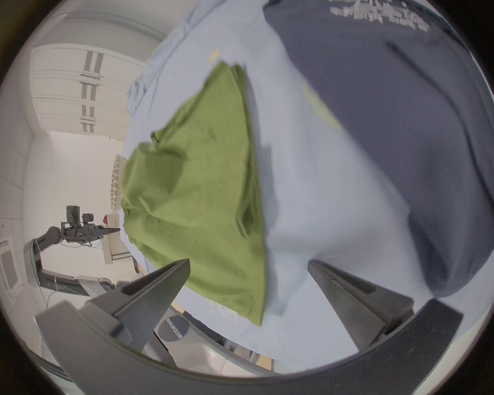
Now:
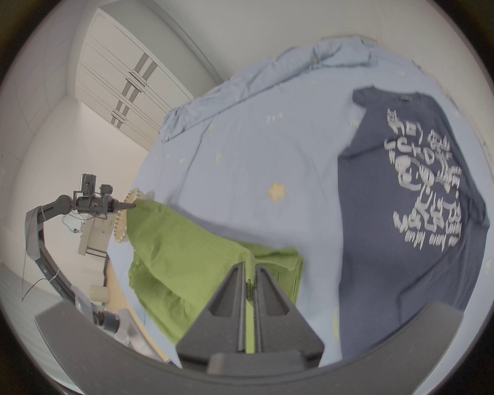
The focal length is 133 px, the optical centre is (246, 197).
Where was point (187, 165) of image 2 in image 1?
[149, 107]
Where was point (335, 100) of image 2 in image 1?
out of view
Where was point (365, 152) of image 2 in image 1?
out of view
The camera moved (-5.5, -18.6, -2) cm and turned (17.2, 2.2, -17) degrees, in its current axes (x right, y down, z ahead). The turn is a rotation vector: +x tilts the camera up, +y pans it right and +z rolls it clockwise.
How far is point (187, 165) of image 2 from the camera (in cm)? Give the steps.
Same point in image 1: (149, 107)
Lens distortion: too large to triangulate
Depth by eye ≈ 46.8 cm
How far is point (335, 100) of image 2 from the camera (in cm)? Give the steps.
Same point in image 1: out of view, so can't triangulate
Depth by eye ≈ 26.1 cm
